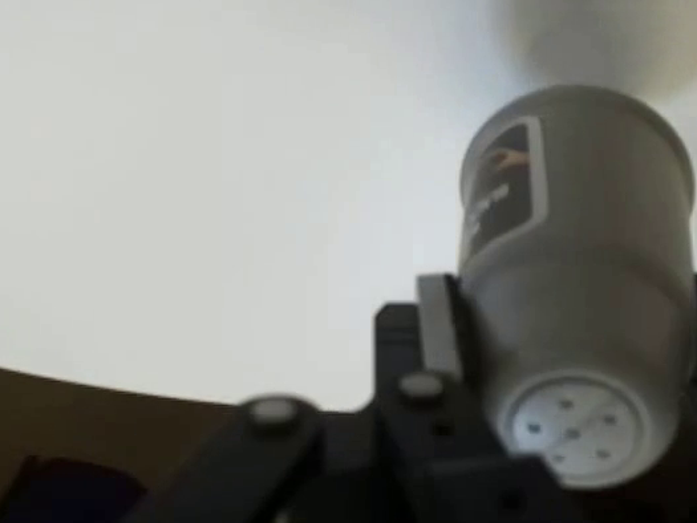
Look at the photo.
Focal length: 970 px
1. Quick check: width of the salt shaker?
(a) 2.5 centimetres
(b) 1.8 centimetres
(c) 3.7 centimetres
(c) 3.7 centimetres
